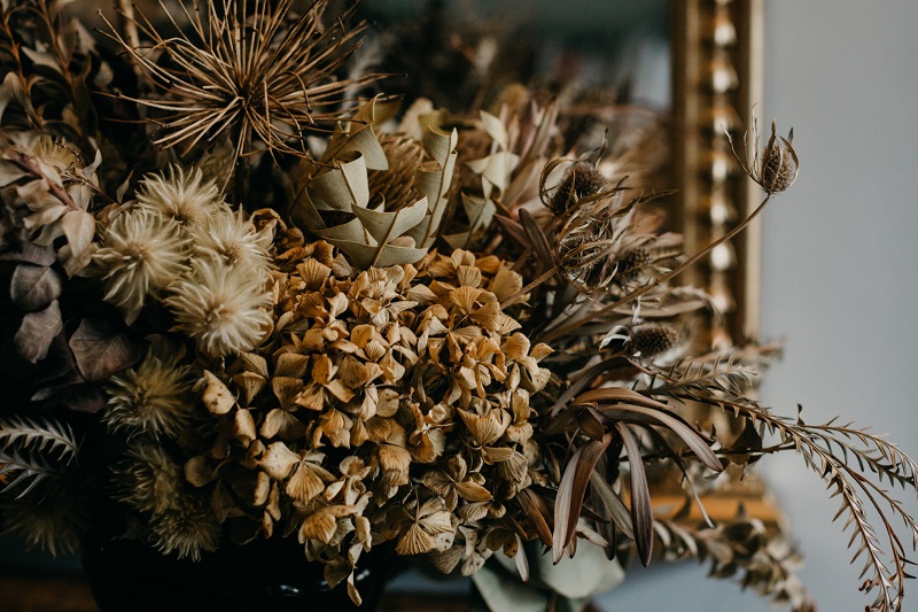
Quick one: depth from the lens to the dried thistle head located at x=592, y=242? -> 48.5 centimetres or so.
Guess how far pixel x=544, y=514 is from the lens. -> Roughly 52.0 centimetres.
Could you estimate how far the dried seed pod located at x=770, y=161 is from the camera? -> About 48.5 centimetres.
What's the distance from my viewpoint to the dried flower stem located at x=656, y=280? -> Roughly 51.4 centimetres from the viewpoint.
